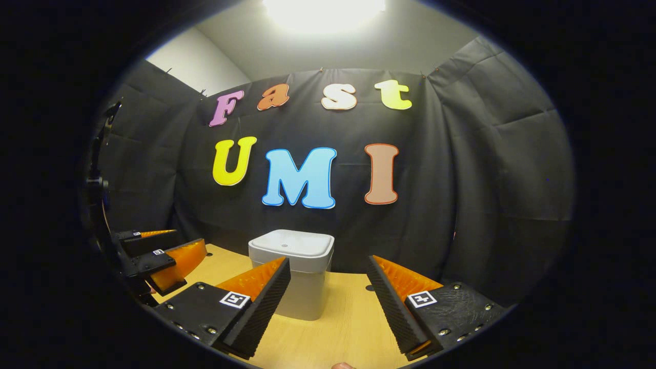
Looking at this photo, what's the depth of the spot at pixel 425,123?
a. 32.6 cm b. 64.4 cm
b
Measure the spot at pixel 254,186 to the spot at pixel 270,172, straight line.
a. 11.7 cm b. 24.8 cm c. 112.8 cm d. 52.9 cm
a
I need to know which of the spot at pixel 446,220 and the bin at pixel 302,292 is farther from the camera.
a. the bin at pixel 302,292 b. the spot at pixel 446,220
b
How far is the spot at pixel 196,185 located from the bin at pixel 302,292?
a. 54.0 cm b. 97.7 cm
b
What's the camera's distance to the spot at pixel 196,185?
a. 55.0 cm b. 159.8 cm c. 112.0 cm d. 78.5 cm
d
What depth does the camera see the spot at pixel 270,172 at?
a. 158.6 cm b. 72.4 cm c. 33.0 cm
b
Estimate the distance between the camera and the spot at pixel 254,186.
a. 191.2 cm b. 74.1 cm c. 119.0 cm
b
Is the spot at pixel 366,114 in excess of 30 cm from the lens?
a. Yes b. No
a
